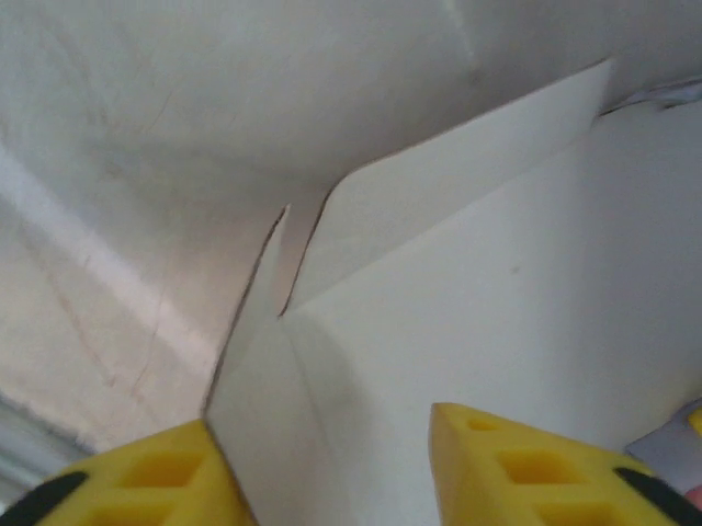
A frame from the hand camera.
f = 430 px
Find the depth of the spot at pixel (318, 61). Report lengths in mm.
~119mm
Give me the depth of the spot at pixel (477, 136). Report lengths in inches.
~5.5in
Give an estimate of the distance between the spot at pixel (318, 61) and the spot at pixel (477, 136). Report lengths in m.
~0.056m
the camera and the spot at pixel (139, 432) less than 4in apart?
no
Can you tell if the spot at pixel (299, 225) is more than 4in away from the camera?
yes
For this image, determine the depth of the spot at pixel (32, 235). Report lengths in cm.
~11.3cm
